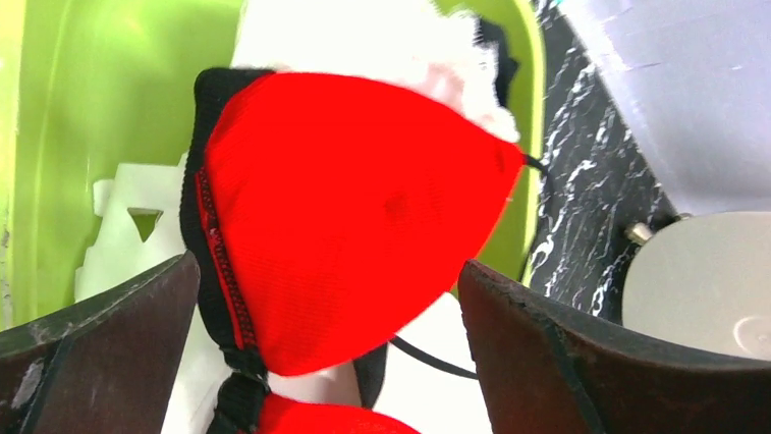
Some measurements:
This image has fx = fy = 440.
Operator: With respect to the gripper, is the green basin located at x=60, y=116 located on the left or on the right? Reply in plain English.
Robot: To bring the tool in line with the green basin located at x=60, y=116, nudge it left.
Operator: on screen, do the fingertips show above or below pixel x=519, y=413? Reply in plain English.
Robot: In the photo, the fingertips are above pixel x=519, y=413.
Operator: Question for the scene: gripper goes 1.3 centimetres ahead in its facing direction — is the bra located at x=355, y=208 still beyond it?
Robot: yes
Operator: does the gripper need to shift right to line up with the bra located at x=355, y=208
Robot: yes
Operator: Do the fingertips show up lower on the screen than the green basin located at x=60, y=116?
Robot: Yes.
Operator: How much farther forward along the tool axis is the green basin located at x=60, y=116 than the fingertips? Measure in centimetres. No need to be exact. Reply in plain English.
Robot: The green basin located at x=60, y=116 lies ahead of the gripper tips, along the gripper axis, by 8 centimetres.
